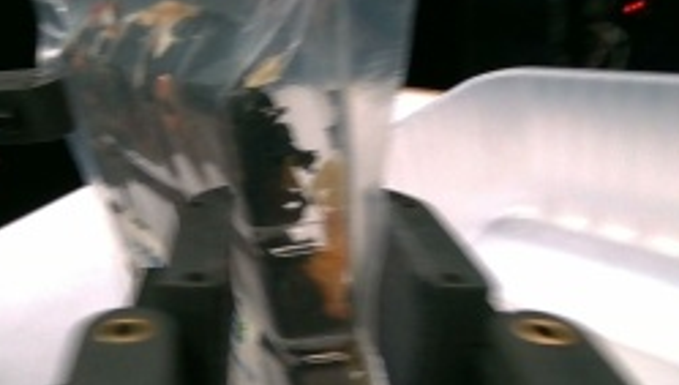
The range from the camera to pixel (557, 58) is 1812mm.
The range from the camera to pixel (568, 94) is 350mm.
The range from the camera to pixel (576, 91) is 347mm.
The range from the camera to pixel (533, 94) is 361mm.
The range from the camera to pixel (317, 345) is 102mm.
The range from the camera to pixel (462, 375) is 82mm.
